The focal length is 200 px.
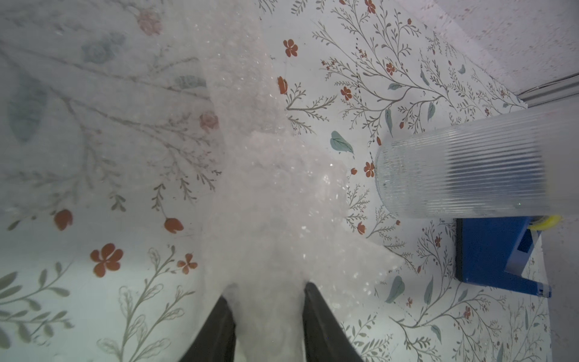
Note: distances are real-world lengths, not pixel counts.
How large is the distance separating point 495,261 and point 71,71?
1.415 feet

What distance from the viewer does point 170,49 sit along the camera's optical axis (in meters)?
0.139

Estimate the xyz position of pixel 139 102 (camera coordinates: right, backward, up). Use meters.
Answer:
(-0.088, -0.129, 0.046)

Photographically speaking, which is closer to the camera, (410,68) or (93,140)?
(93,140)

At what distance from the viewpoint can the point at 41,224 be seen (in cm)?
10.7

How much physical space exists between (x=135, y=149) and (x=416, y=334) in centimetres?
30.4

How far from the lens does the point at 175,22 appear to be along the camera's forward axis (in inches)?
5.60

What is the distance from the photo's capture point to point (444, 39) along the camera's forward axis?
291 mm

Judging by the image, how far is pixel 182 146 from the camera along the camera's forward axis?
0.137 metres

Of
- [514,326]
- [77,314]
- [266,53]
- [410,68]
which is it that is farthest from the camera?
[514,326]

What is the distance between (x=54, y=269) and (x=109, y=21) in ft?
0.460

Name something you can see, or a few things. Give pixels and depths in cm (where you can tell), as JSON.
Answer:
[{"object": "blue tape dispenser", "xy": [491, 250], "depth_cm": 24.7}, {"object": "ribbed translucent glass vase", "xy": [460, 168]}]

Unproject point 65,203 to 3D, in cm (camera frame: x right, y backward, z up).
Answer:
(-11.7, -11.2, -1.3)

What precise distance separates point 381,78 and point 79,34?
26.2 centimetres

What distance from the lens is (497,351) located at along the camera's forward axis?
26.8 centimetres

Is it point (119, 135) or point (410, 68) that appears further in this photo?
point (410, 68)

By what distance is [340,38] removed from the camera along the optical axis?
208 millimetres

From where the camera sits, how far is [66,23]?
118 mm
